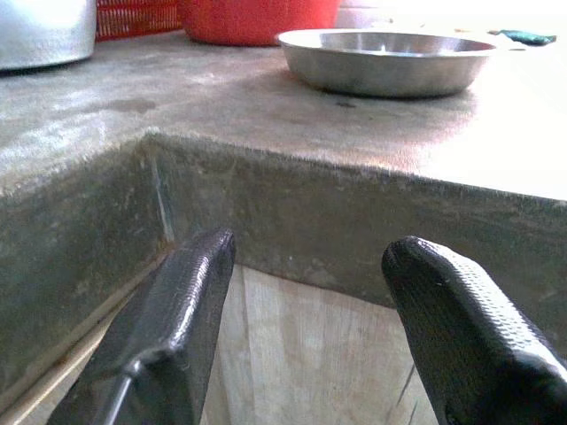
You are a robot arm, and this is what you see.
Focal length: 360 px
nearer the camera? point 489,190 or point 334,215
point 489,190
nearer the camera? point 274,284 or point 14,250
point 14,250
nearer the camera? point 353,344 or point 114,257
point 114,257
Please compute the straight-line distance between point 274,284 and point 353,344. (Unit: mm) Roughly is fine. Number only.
71
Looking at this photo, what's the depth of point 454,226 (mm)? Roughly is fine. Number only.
149
